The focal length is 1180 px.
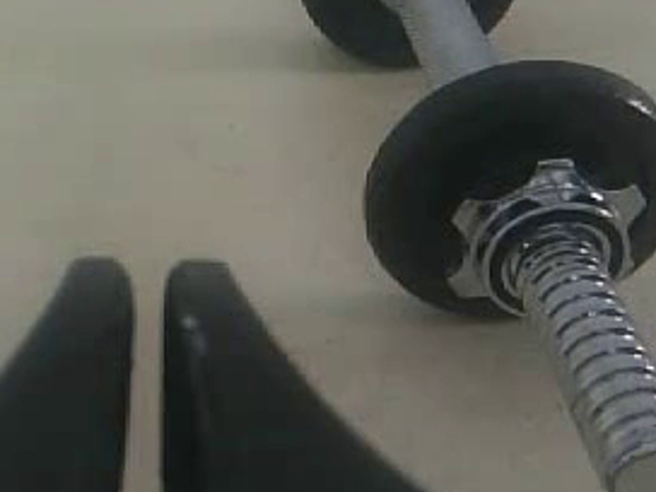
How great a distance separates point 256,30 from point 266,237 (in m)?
0.118

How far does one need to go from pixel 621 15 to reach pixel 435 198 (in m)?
0.201

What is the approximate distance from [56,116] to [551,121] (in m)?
0.177

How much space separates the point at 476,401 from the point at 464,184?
0.183 feet

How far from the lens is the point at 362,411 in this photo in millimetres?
307

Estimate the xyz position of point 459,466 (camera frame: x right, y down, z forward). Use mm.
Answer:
(30, 51, 297)

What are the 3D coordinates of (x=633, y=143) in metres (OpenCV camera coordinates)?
(0.071, -0.025, 0.294)

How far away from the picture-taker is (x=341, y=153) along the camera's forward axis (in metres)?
0.386

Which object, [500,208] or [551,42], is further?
[551,42]

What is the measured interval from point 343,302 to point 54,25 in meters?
0.178

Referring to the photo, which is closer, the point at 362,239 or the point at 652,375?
the point at 652,375

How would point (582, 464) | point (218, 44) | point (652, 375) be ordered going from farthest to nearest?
1. point (218, 44)
2. point (582, 464)
3. point (652, 375)

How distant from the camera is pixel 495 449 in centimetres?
30.1

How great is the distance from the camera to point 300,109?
1.323ft

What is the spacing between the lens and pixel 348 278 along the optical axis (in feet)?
1.122

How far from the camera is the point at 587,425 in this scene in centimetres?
25.4

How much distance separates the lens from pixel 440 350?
32.3 centimetres

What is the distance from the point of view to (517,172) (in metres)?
0.291

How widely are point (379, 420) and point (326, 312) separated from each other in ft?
0.123

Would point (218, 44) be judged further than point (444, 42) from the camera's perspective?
Yes

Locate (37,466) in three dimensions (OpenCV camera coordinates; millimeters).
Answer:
(-20, 15, 83)

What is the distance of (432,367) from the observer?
1.045ft

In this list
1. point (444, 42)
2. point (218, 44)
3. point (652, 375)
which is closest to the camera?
point (652, 375)
